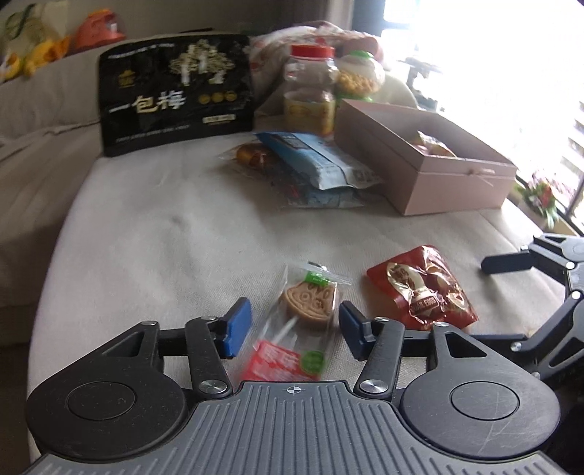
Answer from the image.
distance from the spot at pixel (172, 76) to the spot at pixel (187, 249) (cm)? 27.9cm
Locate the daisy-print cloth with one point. I can't see the daisy-print cloth here.
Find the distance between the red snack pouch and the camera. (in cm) 17.0cm
